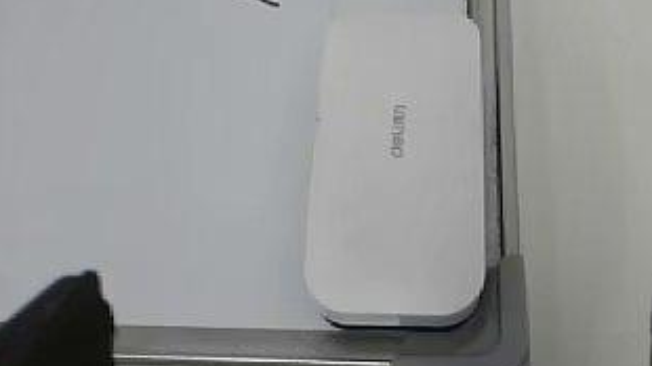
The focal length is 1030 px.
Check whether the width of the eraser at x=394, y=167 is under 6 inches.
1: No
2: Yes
2: Yes
